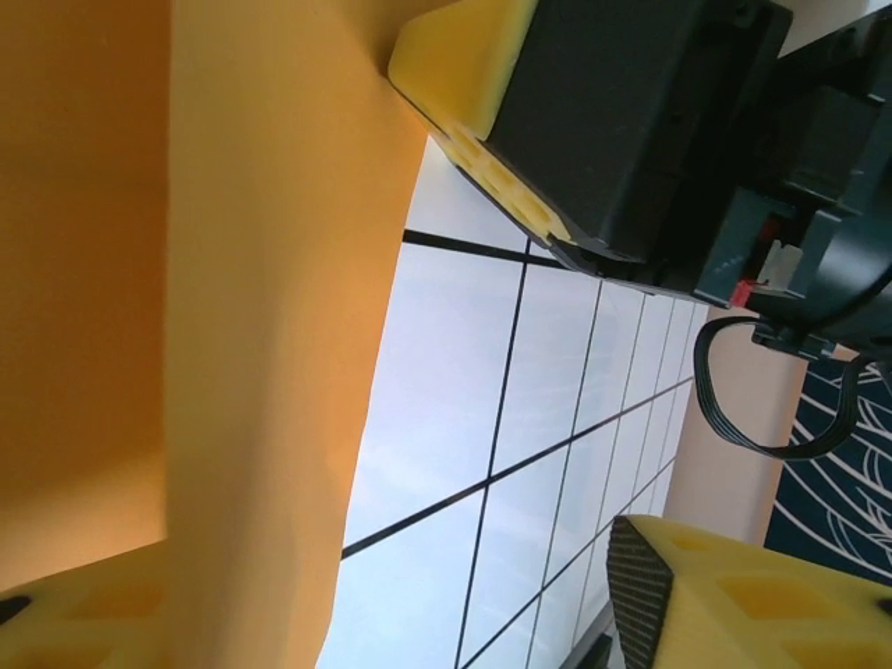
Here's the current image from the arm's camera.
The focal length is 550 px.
**I need to point straight at the sheet at (211, 279). How much left/right, how much up/down in metres? Reply in plain English.**
In the plane perpendicular to the gripper's axis, the tool must move to align with the sheet at (211, 279) by 0.05 m to the left and 0.03 m up.

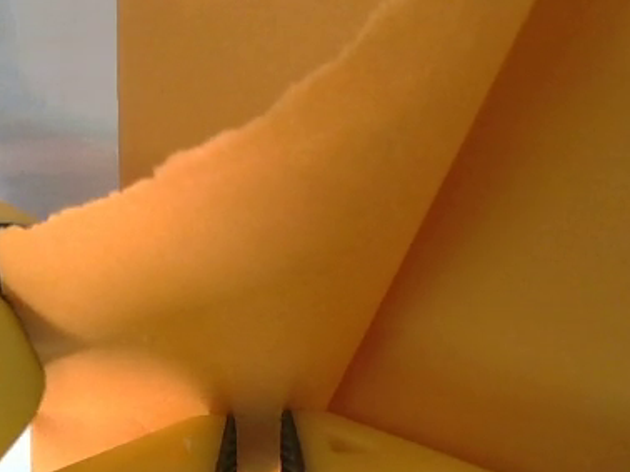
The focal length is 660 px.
**I need to point straight at the paper at (414, 130). How much left/right, how much up/down in metres? Reply in plain English.**
In the plane perpendicular to the gripper's axis, the tool must move to align with the paper at (414, 130) by 0.02 m to the right and 0.05 m up.

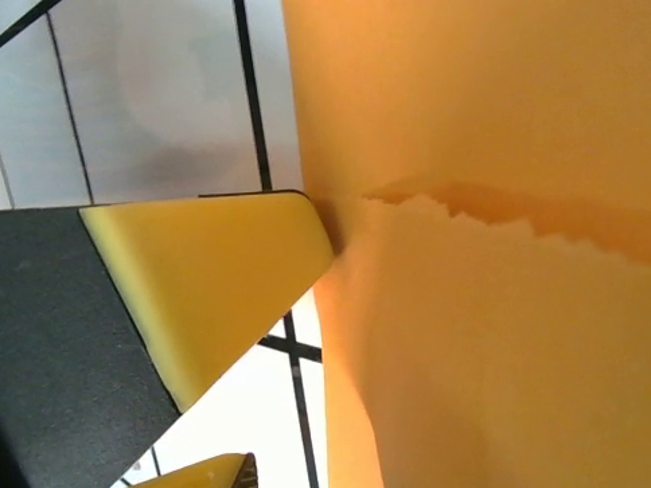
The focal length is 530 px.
**I need to point straight at the sheet at (523, 156). How much left/right, how much up/down in metres? Reply in plain English.**
In the plane perpendicular to the gripper's axis, the tool must move to align with the sheet at (523, 156) by 0.03 m to the right and 0.05 m up.

